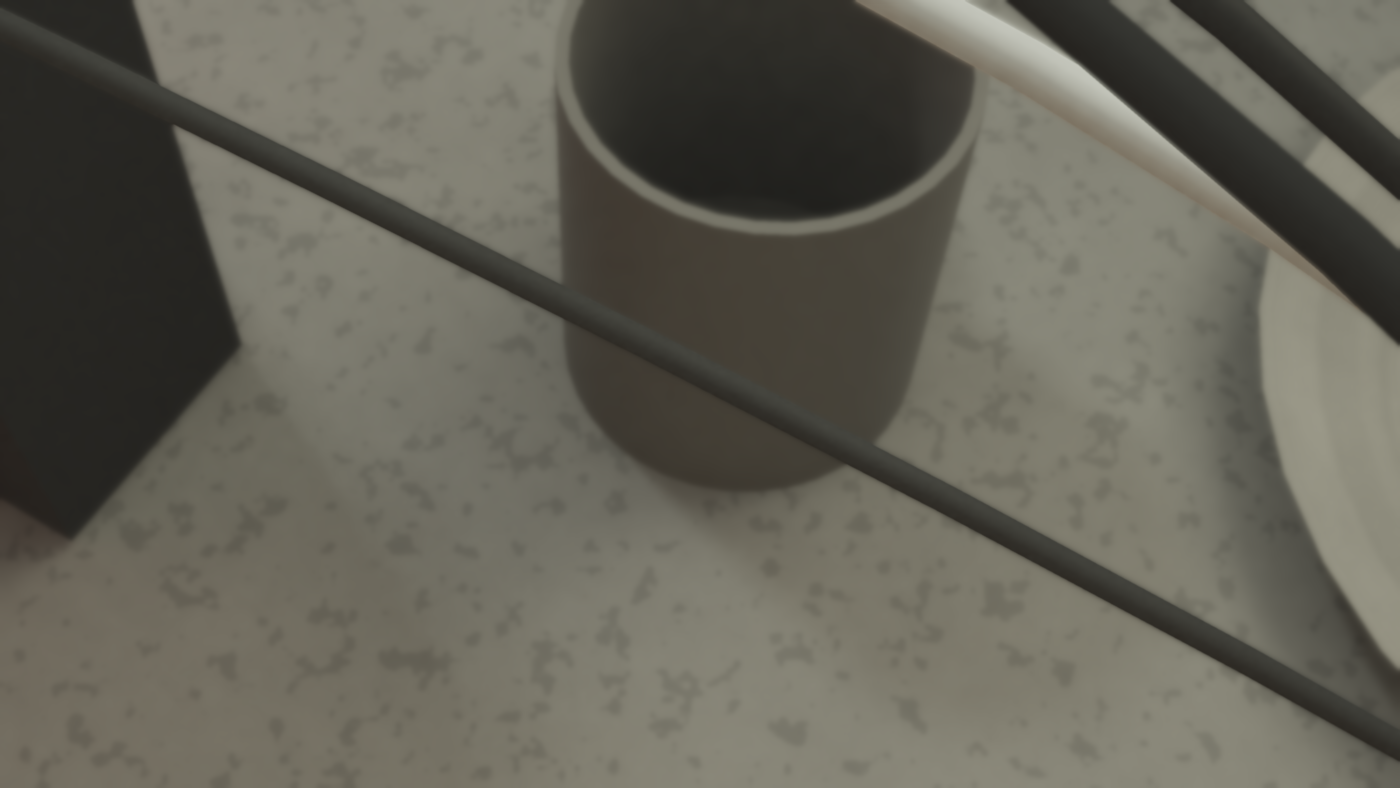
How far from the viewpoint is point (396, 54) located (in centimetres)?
50.9

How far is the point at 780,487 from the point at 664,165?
3.46 inches

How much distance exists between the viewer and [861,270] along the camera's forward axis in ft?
1.213

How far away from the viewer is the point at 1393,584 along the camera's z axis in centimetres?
41.8

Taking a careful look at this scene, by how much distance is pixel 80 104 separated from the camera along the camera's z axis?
351mm

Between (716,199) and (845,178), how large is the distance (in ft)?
0.125

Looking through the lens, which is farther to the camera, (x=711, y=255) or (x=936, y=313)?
(x=936, y=313)

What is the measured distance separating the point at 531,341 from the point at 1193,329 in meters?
0.170

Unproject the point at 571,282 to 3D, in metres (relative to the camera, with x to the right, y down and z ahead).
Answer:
(-0.029, -0.025, 0.416)

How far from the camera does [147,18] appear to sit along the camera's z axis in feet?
1.680

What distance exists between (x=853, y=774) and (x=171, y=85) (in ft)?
0.861

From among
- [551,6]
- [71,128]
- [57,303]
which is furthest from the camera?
[551,6]

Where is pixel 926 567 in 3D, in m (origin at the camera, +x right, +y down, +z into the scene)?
(0.054, 0.041, 0.435)

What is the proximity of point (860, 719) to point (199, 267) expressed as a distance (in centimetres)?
18.3

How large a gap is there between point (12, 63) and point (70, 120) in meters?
0.024

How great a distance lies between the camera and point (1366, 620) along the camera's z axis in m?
0.408

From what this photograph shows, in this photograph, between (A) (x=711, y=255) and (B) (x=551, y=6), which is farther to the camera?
(B) (x=551, y=6)

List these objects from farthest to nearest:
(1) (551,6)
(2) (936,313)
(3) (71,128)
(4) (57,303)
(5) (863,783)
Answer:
(1) (551,6) → (2) (936,313) → (5) (863,783) → (4) (57,303) → (3) (71,128)

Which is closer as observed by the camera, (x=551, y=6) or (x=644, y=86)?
(x=644, y=86)

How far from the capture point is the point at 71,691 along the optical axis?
1.345 ft

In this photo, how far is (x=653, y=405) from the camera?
0.420m

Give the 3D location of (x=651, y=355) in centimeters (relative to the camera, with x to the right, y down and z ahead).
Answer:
(-0.5, -0.4, 18.2)

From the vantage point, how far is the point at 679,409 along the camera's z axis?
16.37 inches
